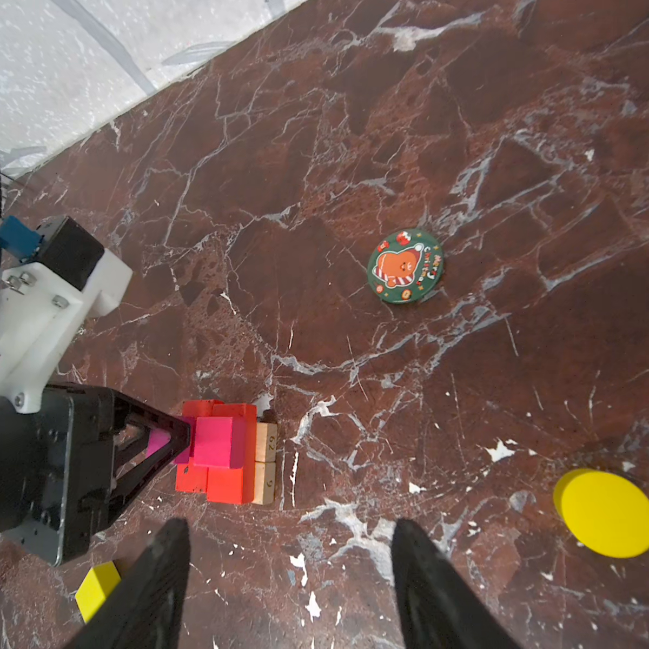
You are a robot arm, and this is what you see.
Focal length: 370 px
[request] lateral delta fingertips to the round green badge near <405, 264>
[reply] 3.2 inches right.
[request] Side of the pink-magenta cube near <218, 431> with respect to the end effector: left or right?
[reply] Left.
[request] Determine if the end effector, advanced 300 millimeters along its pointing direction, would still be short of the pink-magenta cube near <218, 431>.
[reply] No.
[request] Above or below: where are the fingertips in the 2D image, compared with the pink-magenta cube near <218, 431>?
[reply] Below.
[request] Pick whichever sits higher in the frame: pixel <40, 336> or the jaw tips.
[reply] Pixel <40, 336>.
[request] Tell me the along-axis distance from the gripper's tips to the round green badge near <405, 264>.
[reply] 6.7 inches.
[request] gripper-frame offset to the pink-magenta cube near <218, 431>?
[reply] 1.6 inches left, 3.0 inches down, 4.8 inches forward.
